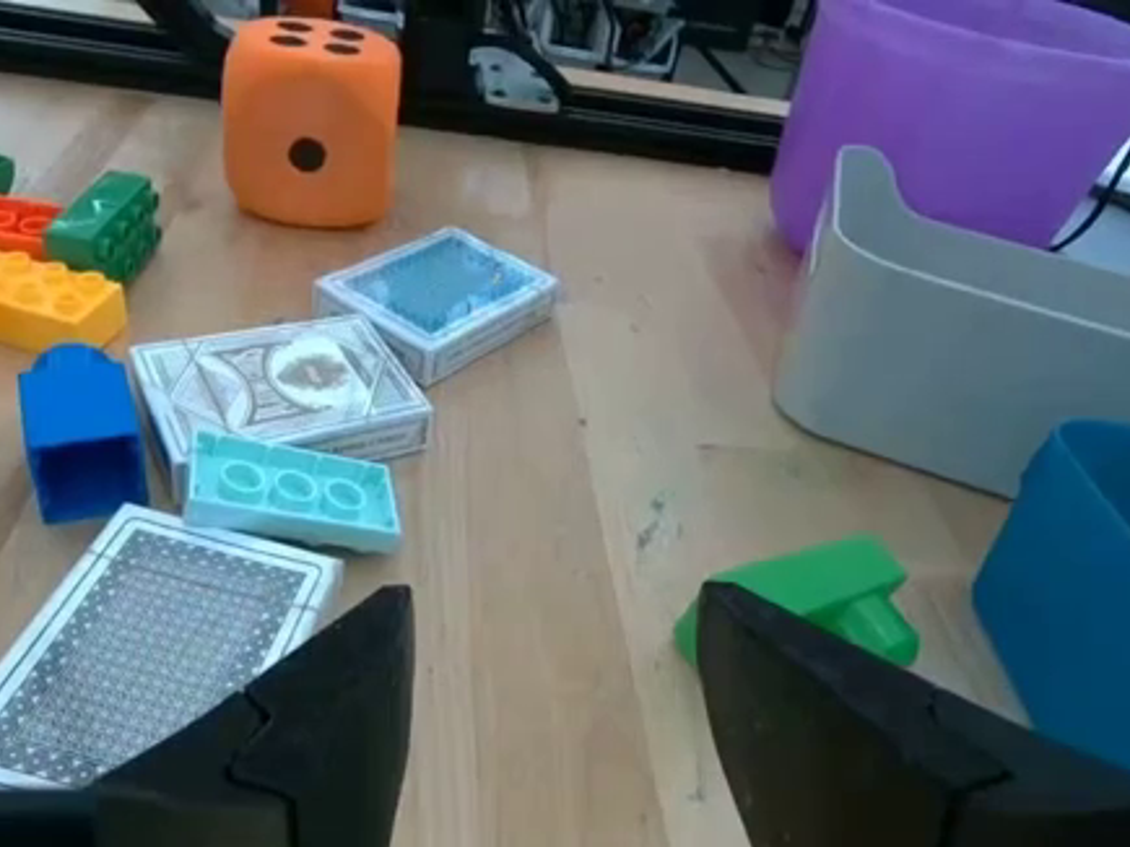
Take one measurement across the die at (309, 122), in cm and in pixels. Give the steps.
Real span ≈ 7.9 cm
Endpoints: (225, 117), (396, 129)
Span in the image = √((396 − 225)² + (129 − 117)²) = 171 px
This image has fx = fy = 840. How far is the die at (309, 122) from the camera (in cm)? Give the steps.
Depth = focal length × real span / span in the image = 840 × 7.9 / 171 = 38.8 cm
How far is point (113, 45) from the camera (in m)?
0.53
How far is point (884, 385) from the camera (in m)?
0.32
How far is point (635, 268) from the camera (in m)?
0.44
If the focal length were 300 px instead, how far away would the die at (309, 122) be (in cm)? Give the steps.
Depth = focal length × real span / span in the image = 300 × 7.9 / 171 = 13.9 cm
